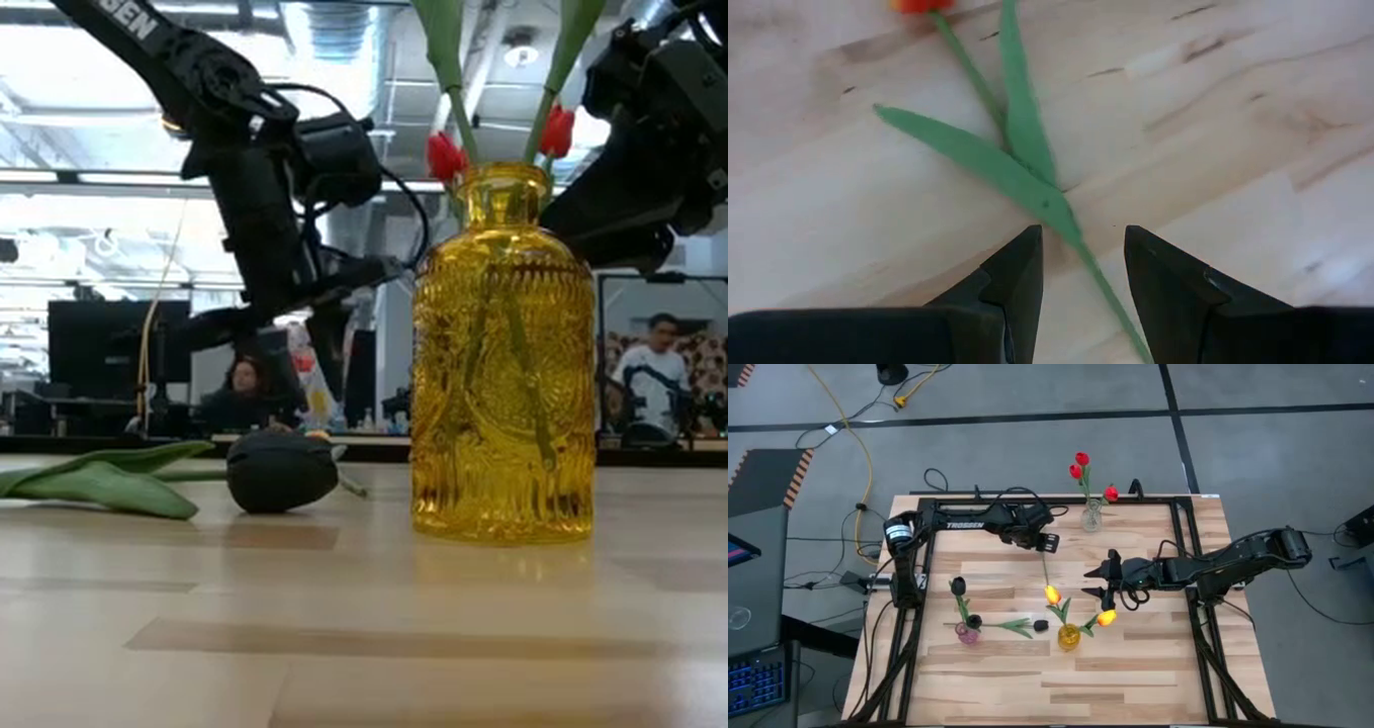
Input: In this image, is the leaves seen at (1020, 142) less than 10 cm from the tips of the fingers? (Y/N)
Output: Y
Input: How far is the thin stem seen at (1075, 238) from where the fingertips are? Use cm. Roughly is fine.
Output: 6 cm
